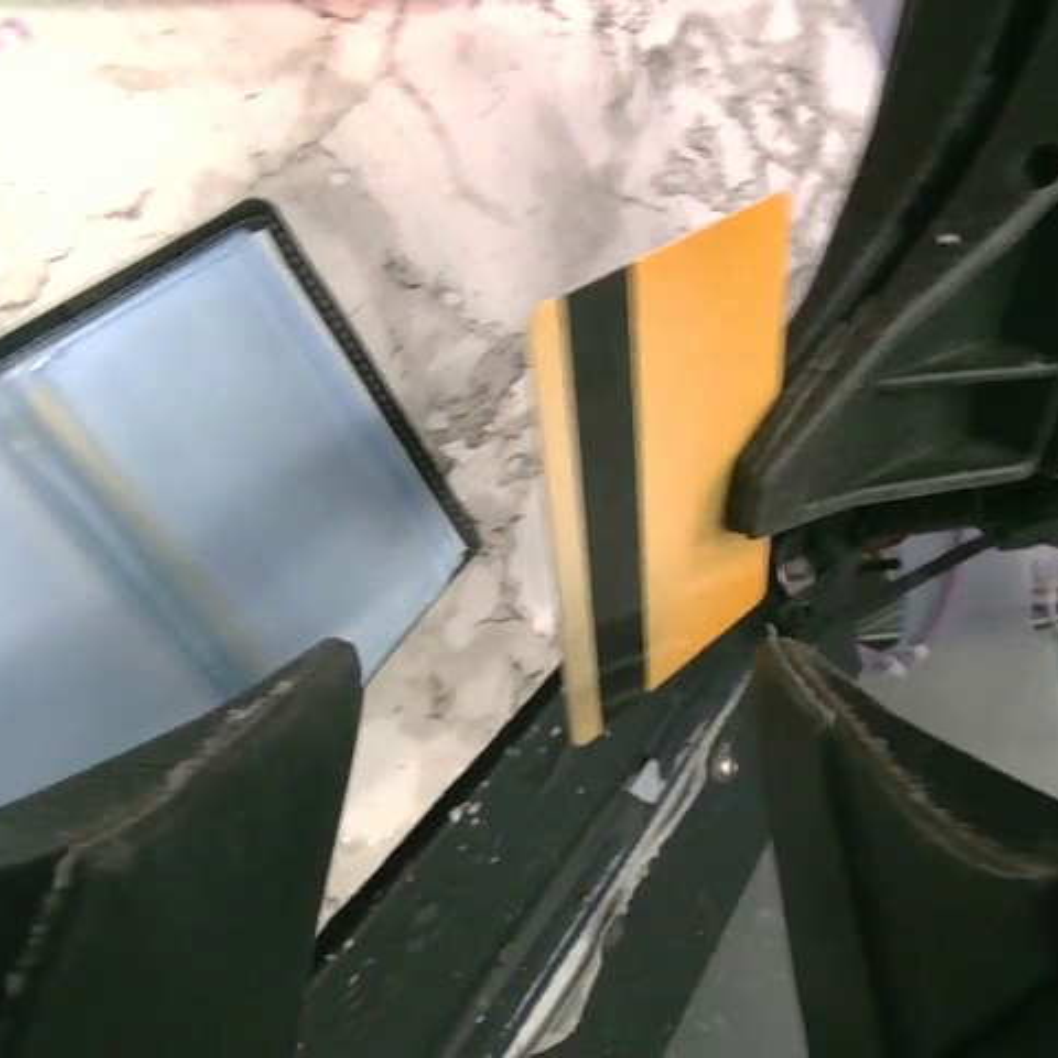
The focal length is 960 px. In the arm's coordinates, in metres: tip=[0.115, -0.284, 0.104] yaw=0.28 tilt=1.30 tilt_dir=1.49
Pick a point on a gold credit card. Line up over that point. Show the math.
Gold credit card: pixel (657, 342)
Going straight down, the gripper lands at: (226, 693)
Gap right in the picture ≈ -0.008 m (as if seen from straight overhead; perspective puts the point's pixel right of the landing spot)
Gap up in the picture ≈ 0.044 m
Picture right, in the arm's axes = (cos(yaw), sin(yaw)) = (cos(0.28), sin(0.28)) = (0.961, 0.276)
Picture up, in the arm's axes = (-sin(yaw), cos(yaw)) = (-0.276, 0.961)
Move = gap right × picture right + gap up × picture up = -0.008 × (0.961, 0.276) + 0.044 × (-0.276, 0.961) = (-0.020, 0.040) m
Target = tip + move = (0.115, -0.284) + (-0.020, 0.040) = (0.095, -0.244) m
Distance to move = √((-0.020)² + 0.040²) = 0.045 m
Already lined up (within 0.02 m)? 0.045 ≥ 0.02, so no
